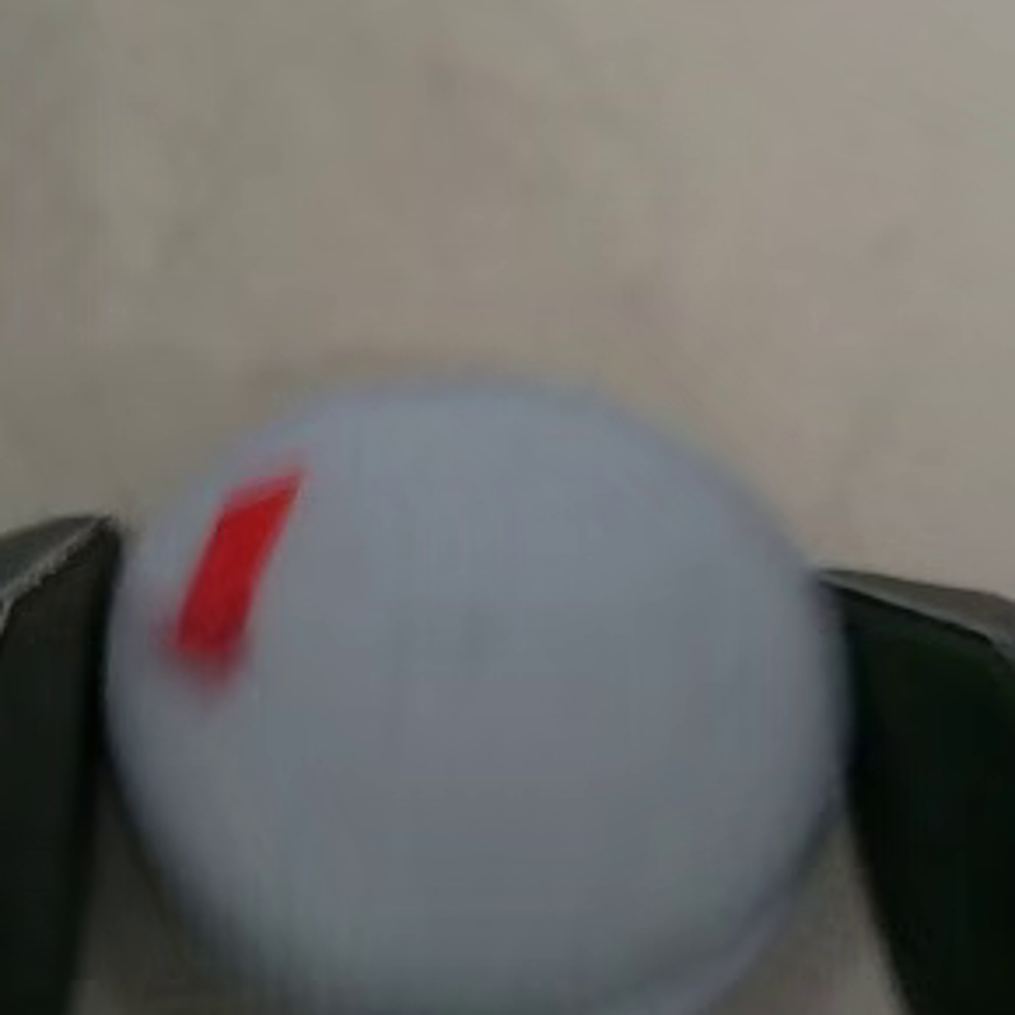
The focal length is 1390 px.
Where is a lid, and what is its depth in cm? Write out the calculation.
Position in the image: (470, 715)
Opposite edges: (110, 729), (845, 729)
Size in the image = 845 - 110 = 735 px
Real size ≈ 4.6 cm
Depth = focal length × real size / size in the image = 1390 × 4.6 / 735 = 8.7 cm
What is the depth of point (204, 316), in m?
0.122
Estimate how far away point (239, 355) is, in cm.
12.0
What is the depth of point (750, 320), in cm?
12.4
